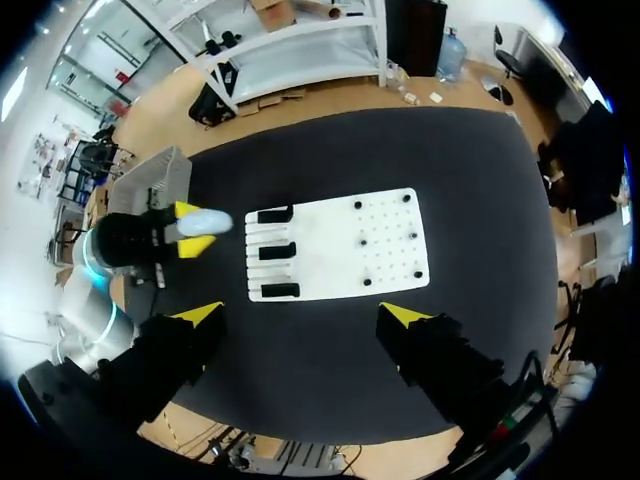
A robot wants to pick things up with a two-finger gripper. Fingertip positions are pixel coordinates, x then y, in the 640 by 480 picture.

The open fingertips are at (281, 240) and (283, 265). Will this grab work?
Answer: Yes

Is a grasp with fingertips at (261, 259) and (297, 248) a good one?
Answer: No

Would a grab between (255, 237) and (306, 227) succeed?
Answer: No

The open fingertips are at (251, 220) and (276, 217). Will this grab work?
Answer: No

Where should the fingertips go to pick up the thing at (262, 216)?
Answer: [[278, 206], [279, 229]]

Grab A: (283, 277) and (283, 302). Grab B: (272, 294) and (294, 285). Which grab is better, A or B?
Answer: A

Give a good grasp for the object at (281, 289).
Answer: [[284, 276], [285, 302]]

